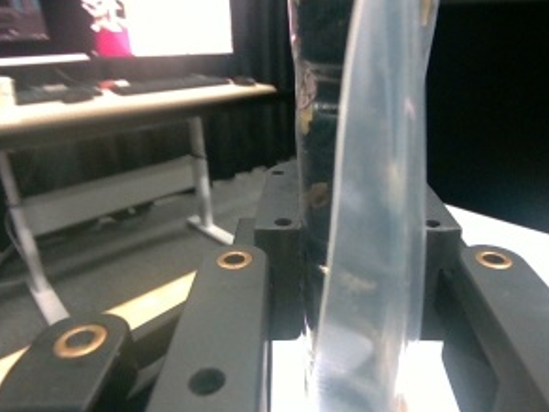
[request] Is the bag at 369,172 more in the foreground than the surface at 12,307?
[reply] Yes.
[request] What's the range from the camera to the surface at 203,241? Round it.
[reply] ~2.0 meters.
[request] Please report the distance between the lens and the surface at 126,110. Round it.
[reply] ~1.2 meters.
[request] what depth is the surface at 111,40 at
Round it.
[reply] ~1.6 meters.
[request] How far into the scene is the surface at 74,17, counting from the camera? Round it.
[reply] ~1.5 meters.
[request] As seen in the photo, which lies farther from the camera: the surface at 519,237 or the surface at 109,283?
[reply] The surface at 109,283.
